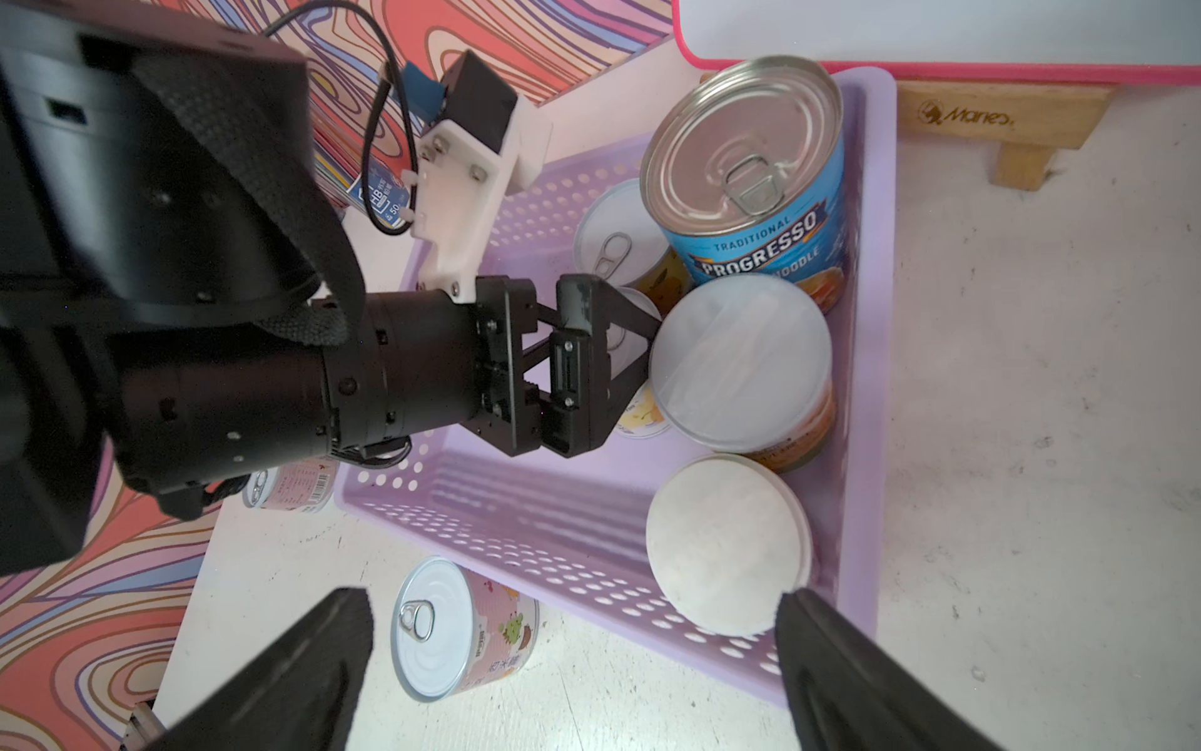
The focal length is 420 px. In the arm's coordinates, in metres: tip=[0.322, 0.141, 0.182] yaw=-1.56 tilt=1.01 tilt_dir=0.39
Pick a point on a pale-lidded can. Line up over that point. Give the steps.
Pale-lidded can: at (729, 539)
Spot straight below the gripper: (705, 602)
Gap right in the image ≈ 0.013 m
Gap up in the image ≈ 0.022 m
Image right, in the arm's axes = (cos(yaw), sin(yaw)) = (cos(-1.56), sin(-1.56)) = (0.011, -1.000)
Image up, in the arm's axes = (-sin(yaw), cos(yaw)) = (1.000, 0.011)
Move = gap right × image right + gap up × image up = 0.013 × (0.011, -1.000) + 0.022 × (1.000, 0.011) = (0.022, -0.013) m
New position = tip + move = (0.322, 0.141) + (0.022, -0.013) = (0.344, 0.128) m
Length of the move = √(0.022² + (-0.013)²) = 0.026 m
Already lined up (within 0.02 m)? 0.026 ≥ 0.02, so no
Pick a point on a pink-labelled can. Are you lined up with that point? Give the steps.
Pink-labelled can: at (455, 631)
Spot straight below the gripper: (705, 602)
Gap right in the image ≈ -0.158 m
Gap up in the image ≈ -0.018 m
Image right, in the arm's axes = (cos(yaw), sin(yaw)) = (cos(-1.56), sin(-1.56)) = (0.011, -1.000)
Image up, in the arm's axes = (-sin(yaw), cos(yaw)) = (1.000, 0.011)
Move = gap right × image right + gap up × image up = -0.158 × (0.011, -1.000) + (-0.018) × (1.000, 0.011) = (-0.020, 0.158) m
New position = tip + move = (0.322, 0.141) + (-0.020, 0.158) = (0.302, 0.299) m
Length of the move = √((-0.020)² + 0.158²) = 0.159 m
Lined up (within 0.02 m)? 0.159 ≥ 0.02, so no
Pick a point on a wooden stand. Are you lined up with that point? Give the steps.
Wooden stand: at (1000, 124)
Spot straight below the gripper: (705, 602)
Gap right in the image ≈ 0.153 m
Gap up in the image ≈ 0.183 m
Image right, in the arm's axes = (cos(yaw), sin(yaw)) = (cos(-1.56), sin(-1.56)) = (0.011, -1.000)
Image up, in the arm's axes = (-sin(yaw), cos(yaw)) = (1.000, 0.011)
Move = gap right × image right + gap up × image up = 0.153 × (0.011, -1.000) + 0.183 × (1.000, 0.011) = (0.185, -0.151) m
New position = tip + move = (0.322, 0.141) + (0.185, -0.151) = (0.507, -0.010) m
Length of the move = √(0.185² + (-0.151)²) = 0.239 m
Lined up (within 0.02 m)? 0.239 ≥ 0.02, so no
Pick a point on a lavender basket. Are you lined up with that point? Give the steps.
Lavender basket: at (519, 519)
Spot straight below the gripper: (705, 602)
Gap right in the image ≈ -0.160 m
Gap up in the image ≈ 0.050 m
Image right, in the arm's axes = (cos(yaw), sin(yaw)) = (cos(-1.56), sin(-1.56)) = (0.011, -1.000)
Image up, in the arm's axes = (-sin(yaw), cos(yaw)) = (1.000, 0.011)
Move = gap right × image right + gap up × image up = -0.160 × (0.011, -1.000) + 0.050 × (1.000, 0.011) = (0.048, 0.161) m
New position = tip + move = (0.322, 0.141) + (0.048, 0.161) = (0.370, 0.302) m
Length of the move = √(0.048² + 0.161²) = 0.168 m
Lined up (within 0.02 m)? 0.168 ≥ 0.02, so no
